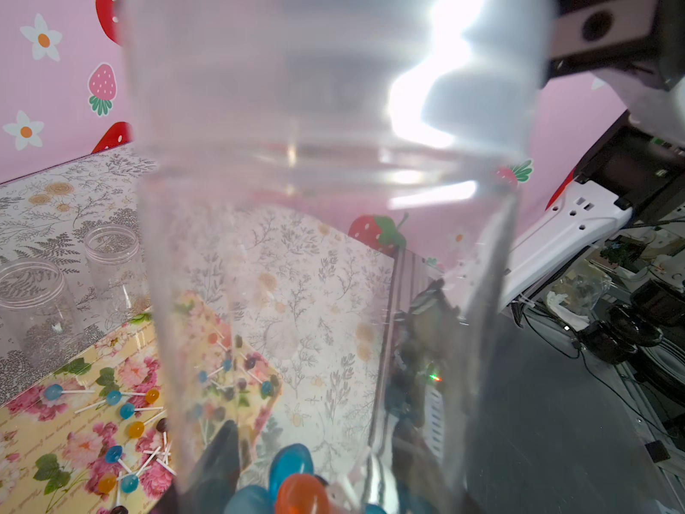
[request] Give me the range from the camera to point (579,373).
A. 628 mm B. 326 mm C. 169 mm
[reply] A
[request] checking depth order, point (59,174) or point (492,466) nearer the camera?
A. point (492,466) B. point (59,174)
[reply] A
[request] Say how far point (71,147) is from point (579,373).
A. 619 mm B. 1129 mm
[reply] B
